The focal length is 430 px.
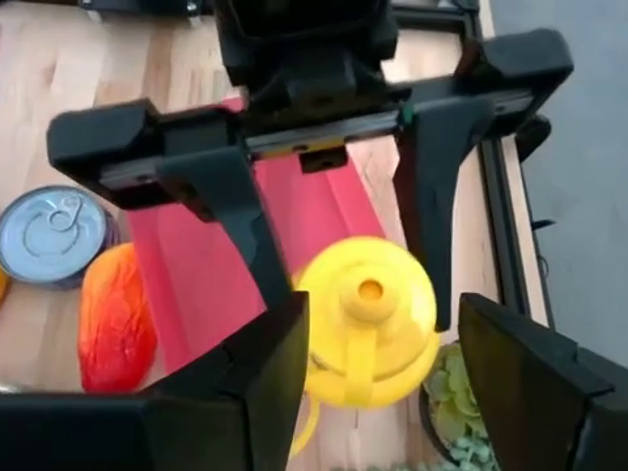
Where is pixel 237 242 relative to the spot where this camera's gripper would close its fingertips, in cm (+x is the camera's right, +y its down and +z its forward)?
(-4.4, -1.7, 3.6)

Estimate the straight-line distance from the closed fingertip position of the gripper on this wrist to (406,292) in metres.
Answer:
0.03

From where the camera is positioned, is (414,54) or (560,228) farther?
(560,228)

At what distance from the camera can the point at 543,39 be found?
14.1cm

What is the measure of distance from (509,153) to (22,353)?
485mm

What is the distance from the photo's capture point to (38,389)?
0.35 m

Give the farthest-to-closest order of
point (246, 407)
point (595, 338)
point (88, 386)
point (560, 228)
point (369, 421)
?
point (560, 228) → point (595, 338) → point (369, 421) → point (88, 386) → point (246, 407)

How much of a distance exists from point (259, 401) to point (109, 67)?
491 millimetres

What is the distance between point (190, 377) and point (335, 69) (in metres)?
0.11

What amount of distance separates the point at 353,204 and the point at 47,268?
0.871 feet

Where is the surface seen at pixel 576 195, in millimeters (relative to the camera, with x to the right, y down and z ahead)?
(914, -139, 1416)

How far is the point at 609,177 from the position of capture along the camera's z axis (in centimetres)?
145.1

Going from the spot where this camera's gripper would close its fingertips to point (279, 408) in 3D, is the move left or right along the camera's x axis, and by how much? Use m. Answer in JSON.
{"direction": "left", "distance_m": 0.025}

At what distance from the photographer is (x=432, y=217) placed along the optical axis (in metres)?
0.14

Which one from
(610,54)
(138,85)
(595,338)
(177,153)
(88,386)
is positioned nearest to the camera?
(177,153)

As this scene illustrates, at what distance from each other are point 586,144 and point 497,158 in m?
1.36

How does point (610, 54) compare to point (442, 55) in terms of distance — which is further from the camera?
point (610, 54)

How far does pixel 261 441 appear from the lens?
0.222 feet

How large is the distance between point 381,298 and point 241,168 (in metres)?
0.06

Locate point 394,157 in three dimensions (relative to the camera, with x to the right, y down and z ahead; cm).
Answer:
(8.5, -8.2, 44.5)

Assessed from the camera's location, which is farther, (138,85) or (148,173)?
(138,85)

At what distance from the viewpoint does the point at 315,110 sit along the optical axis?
0.483ft

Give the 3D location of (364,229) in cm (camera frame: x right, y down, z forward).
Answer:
(4.9, -0.6, 40.5)

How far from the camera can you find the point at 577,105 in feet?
5.12

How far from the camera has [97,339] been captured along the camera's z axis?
0.32m

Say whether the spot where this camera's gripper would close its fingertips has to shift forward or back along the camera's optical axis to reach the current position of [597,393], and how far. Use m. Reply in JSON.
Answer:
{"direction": "back", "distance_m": 0.051}

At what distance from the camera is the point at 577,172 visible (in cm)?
145.2
